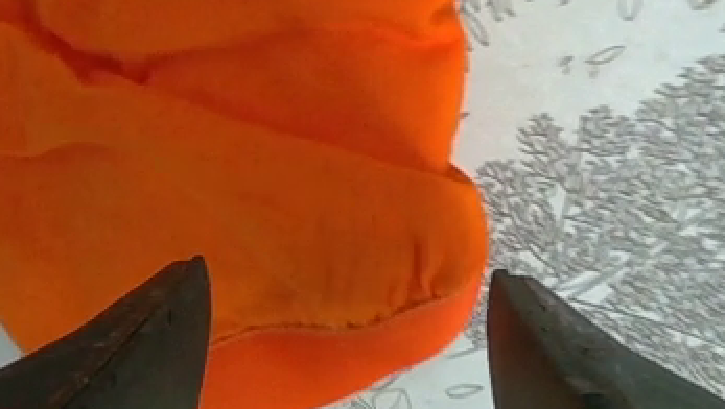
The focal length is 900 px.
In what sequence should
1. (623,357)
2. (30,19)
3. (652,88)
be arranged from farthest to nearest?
(652,88) → (30,19) → (623,357)

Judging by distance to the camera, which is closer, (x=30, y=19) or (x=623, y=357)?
(x=623, y=357)

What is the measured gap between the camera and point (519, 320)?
0.122m

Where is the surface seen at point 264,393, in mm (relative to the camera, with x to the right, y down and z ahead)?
(-22, 41, 198)

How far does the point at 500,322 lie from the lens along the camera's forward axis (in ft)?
0.460

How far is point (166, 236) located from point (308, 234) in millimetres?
29

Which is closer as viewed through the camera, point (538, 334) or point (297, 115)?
point (538, 334)

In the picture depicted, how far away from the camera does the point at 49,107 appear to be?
171mm

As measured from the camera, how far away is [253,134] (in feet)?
0.566

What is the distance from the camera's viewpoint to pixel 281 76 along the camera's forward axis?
171 millimetres

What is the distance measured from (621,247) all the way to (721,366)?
0.147 feet

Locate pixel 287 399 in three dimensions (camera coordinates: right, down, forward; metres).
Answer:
(-0.017, 0.043, 0.201)

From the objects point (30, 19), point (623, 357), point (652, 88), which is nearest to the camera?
point (623, 357)

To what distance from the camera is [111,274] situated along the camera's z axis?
0.183 m

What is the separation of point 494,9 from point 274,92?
2.06 inches

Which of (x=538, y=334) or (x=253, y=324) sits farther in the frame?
(x=253, y=324)

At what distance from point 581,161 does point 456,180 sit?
0.040 meters

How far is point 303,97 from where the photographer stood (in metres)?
0.172

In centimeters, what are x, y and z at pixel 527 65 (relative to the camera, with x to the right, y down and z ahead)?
(3.6, -3.0, 19.5)

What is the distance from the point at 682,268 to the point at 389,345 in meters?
0.076

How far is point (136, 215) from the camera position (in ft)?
0.587

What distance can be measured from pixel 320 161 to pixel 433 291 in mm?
36

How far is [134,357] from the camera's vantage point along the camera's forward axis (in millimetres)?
102
